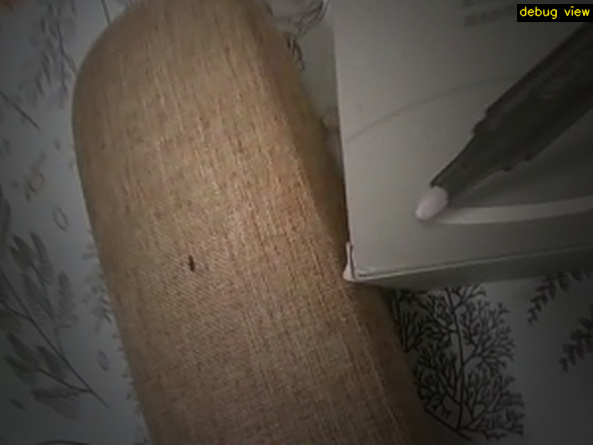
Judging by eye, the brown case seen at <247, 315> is 161 mm from the camera.
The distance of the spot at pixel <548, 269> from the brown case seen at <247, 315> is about 63 mm.
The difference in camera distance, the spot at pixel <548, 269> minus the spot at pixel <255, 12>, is -29 mm.
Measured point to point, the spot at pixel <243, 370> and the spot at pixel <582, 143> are 80 mm apart.
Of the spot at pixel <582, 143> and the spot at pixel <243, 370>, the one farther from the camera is the spot at pixel <243, 370>.
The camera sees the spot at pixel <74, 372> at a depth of 232 mm.
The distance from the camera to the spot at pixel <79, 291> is 236 mm.
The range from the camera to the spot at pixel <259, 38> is 181 mm.
